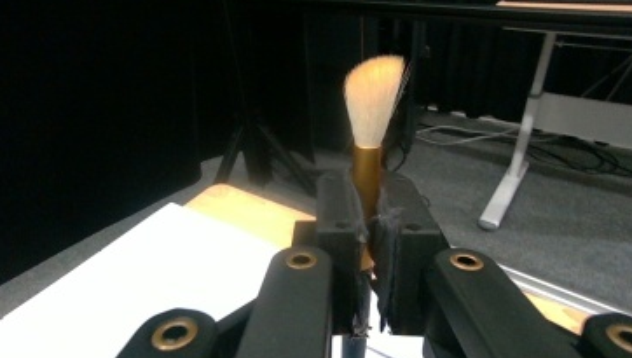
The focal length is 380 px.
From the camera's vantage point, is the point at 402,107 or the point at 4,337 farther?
the point at 402,107

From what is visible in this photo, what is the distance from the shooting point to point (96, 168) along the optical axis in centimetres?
117.6

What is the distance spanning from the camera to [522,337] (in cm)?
5.1

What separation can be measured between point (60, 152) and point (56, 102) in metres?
0.142

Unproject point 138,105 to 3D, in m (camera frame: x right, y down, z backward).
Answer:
(-0.566, -0.234, -1.225)

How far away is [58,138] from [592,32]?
1320 millimetres

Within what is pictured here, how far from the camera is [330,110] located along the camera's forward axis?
1.487 metres

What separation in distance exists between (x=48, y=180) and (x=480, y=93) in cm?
190.8

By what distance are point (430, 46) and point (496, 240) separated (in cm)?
111.6

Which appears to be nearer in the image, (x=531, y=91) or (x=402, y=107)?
(x=531, y=91)

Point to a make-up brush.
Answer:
[372, 114]

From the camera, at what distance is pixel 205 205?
0.626 meters

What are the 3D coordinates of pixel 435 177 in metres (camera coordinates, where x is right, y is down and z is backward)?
(0.532, -0.008, -1.676)

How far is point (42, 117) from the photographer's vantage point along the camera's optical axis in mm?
1009

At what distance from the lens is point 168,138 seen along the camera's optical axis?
1357mm

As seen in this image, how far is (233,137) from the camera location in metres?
1.576

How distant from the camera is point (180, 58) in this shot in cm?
129.2

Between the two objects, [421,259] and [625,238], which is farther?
[625,238]
